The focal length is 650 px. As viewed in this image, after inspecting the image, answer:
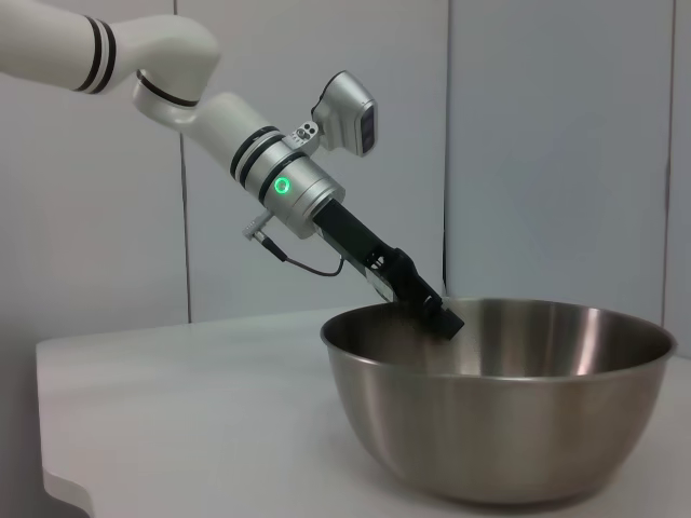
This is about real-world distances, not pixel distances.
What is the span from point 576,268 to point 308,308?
37.3cm

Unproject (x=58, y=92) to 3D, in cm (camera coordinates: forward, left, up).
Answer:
(77.0, 34.3, 19.6)

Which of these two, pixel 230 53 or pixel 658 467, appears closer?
pixel 658 467

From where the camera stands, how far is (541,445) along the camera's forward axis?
14.10 inches

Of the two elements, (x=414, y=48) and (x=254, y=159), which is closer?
(x=254, y=159)

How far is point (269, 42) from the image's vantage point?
2.869 feet

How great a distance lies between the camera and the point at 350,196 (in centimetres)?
95.9

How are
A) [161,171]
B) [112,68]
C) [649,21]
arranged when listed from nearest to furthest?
[112,68]
[649,21]
[161,171]

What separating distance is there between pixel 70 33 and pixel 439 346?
0.373 m

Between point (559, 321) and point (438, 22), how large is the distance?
2.056ft

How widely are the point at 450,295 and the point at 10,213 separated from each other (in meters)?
0.634

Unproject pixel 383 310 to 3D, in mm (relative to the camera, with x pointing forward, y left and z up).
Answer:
(529, -25, -40)

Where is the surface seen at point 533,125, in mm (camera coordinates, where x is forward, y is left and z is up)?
(849, -234, 174)

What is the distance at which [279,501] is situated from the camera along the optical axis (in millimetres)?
400

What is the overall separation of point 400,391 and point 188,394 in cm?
28.4

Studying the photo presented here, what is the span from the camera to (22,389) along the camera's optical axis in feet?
2.588

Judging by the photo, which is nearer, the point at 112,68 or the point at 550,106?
the point at 112,68

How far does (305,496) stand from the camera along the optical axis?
1.331 ft

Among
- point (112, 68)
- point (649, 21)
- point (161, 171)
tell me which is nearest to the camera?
point (112, 68)

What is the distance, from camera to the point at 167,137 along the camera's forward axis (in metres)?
0.832

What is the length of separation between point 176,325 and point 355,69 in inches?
17.15

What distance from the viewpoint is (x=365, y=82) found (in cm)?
94.6

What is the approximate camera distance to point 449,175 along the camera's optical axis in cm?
102.3
